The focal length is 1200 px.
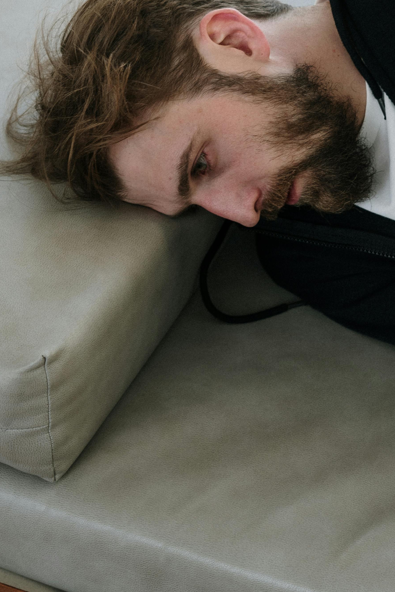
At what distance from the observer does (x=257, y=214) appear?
1.26m

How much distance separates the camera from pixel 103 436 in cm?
121

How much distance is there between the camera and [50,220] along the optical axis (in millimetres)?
1219

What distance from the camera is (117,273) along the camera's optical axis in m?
1.17

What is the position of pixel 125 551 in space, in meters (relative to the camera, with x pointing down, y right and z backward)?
(0.23, -0.07, -1.14)

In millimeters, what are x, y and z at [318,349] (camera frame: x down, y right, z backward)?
(57, 130, -1309)

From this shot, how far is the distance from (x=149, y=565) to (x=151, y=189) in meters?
0.37

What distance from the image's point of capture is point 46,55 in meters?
1.37

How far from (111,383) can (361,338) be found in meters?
0.30

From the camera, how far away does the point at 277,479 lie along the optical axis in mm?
1166

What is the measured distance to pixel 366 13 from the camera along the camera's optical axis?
1274 millimetres

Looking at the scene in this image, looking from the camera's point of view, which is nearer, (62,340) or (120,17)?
(62,340)

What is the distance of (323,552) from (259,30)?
561mm

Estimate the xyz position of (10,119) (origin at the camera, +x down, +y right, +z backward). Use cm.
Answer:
(-19, -20, -131)

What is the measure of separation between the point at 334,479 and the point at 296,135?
361 millimetres

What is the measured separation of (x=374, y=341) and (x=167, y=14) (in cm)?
43

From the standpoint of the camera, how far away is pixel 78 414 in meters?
1.14

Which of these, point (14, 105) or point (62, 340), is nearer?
point (62, 340)

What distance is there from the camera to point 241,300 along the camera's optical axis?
138cm

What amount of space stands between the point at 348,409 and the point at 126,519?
0.26 meters
